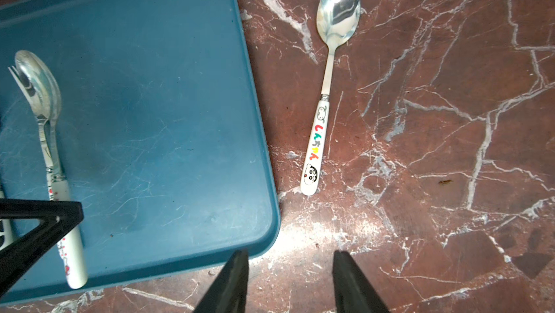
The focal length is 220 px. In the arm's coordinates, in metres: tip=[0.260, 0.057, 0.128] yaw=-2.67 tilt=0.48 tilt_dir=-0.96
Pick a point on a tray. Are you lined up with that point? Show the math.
Tray: at (136, 36)
Spot straight below the gripper: (299, 194)
Gap right in the image ≈ -0.159 m
Gap up in the image ≈ 0.142 m
Image right, in the arm's axes = (cos(yaw), sin(yaw)) = (cos(-2.67), sin(-2.67)) = (-0.891, -0.454)
Image up, in the arm's axes = (-sin(yaw), cos(yaw)) = (0.454, -0.891)
Move = gap right · image right + gap up · image up = -0.159 · (-0.891, -0.454) + 0.142 · (0.454, -0.891) = (0.206, -0.054) m
Target = tip + move = (0.260, 0.057) + (0.206, -0.054) = (0.466, 0.003) m
Length of the move = √(0.206² + (-0.054)²) = 0.213 m
Lined up (within 0.02 m)? 0.213 ≥ 0.02, so no
